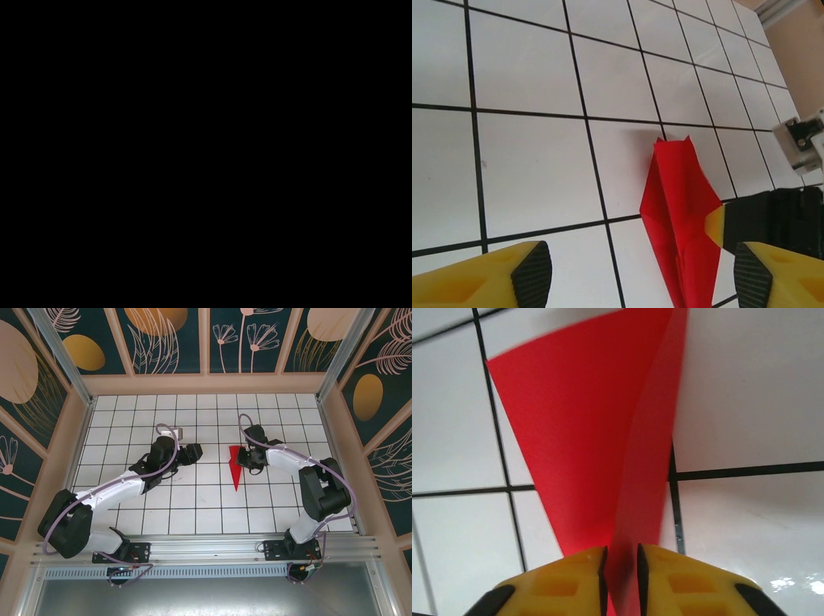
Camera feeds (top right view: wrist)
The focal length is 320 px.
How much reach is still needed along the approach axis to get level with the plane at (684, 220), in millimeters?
Roughly 178 mm
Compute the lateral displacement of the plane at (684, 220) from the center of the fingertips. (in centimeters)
Right: 4.3 cm
